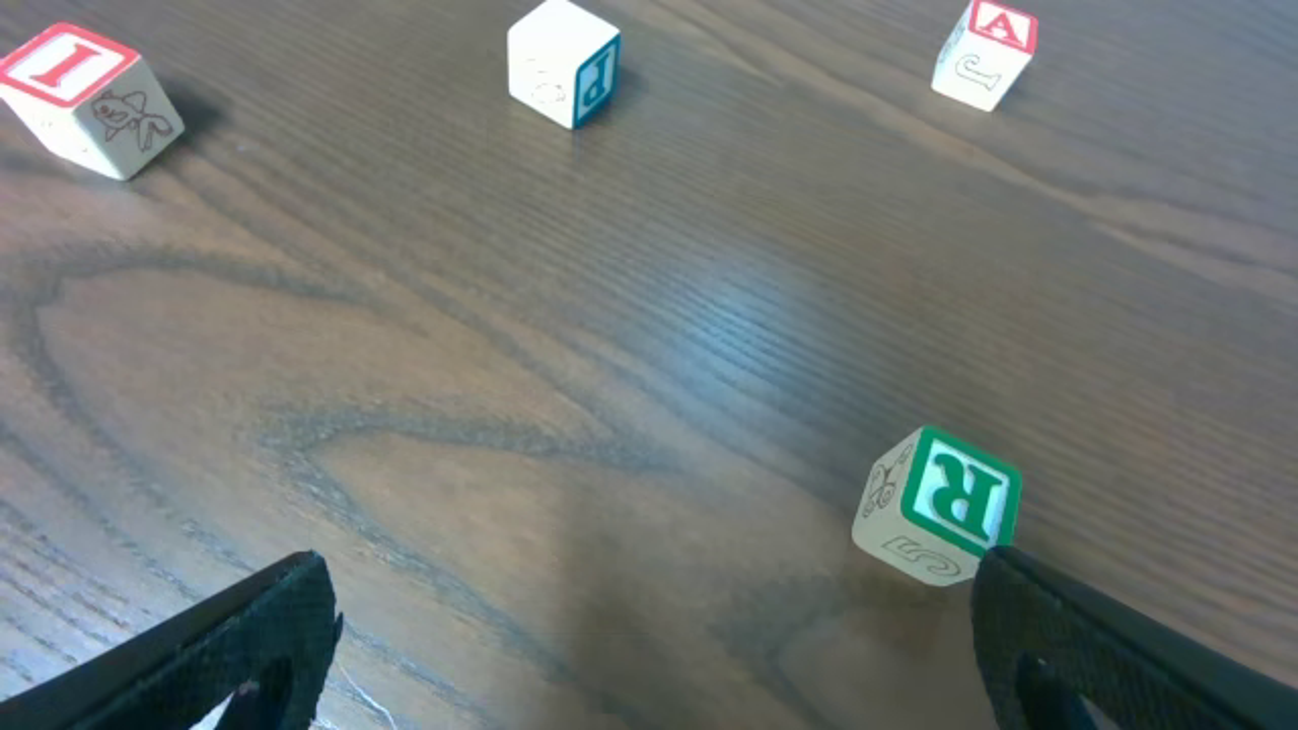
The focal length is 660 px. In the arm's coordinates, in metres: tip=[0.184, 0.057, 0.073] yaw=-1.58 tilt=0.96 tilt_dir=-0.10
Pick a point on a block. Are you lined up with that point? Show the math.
Block: pixel (84, 94)
Spot straight below the gripper: (597, 662)
Offset right in the picture ≈ -0.161 m
Offset up in the picture ≈ 0.147 m
Picture right, in the arm's axes = (cos(yaw), sin(yaw)) = (cos(-1.58), sin(-1.58)) = (-0.009, -1.000)
Picture up, in the arm's axes = (-sin(yaw), cos(yaw)) = (1.000, -0.009)
Move = offset right × picture right + offset up × picture up = -0.161 × (-0.009, -1.000) + 0.147 × (1.000, -0.009) = (0.148, 0.160) m
Goal = tip + move = (0.184, 0.057) + (0.148, 0.160) = (0.332, 0.217) m
Length of the move = √(0.148² + 0.160²) = 0.218 m
Lined up (within 0.02 m)? 0.218 ≥ 0.02, so no
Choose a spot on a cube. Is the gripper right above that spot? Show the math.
Cube: pixel (988, 49)
Spot straight below the gripper: (597, 662)
Offset right in the picture ≈ 0.151 m
Offset up in the picture ≈ 0.234 m
Picture right, in the arm's axes = (cos(yaw), sin(yaw)) = (cos(-1.58), sin(-1.58)) = (-0.009, -1.000)
Picture up, in the arm's axes = (-sin(yaw), cos(yaw)) = (1.000, -0.009)
Move = offset right × picture right + offset up × picture up = 0.151 × (-0.009, -1.000) + 0.234 × (1.000, -0.009) = (0.233, -0.153) m
Goal = tip + move = (0.184, 0.057) + (0.233, -0.153) = (0.417, -0.096) m
Length of the move = √(0.233² + (-0.153)²) = 0.279 m
Lined up (within 0.02 m)? 0.279 ≥ 0.02, so no
